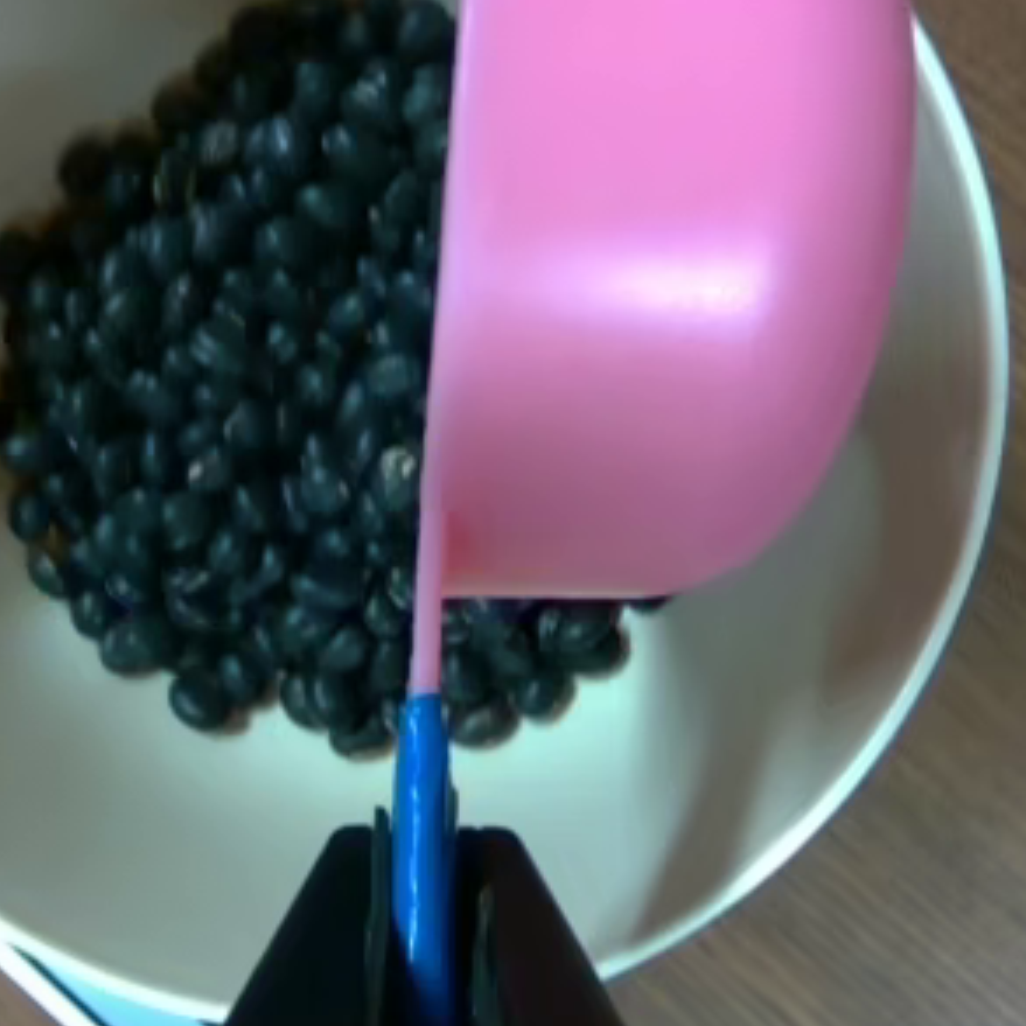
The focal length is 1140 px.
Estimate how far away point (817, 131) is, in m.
0.088
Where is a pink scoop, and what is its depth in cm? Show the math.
Location: (688, 54)
Opposite edges: (445, 202), (902, 237)
Apparent size = √((902 − 445)² + (237 − 202)²) = 458 px
True size ≈ 3.7 cm
Distance from the camera = focal length × true size ÷ apparent size = 1140 × 3.7 ÷ 458 = 9.2 cm
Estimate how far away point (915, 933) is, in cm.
22.9
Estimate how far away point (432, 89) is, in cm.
18.5
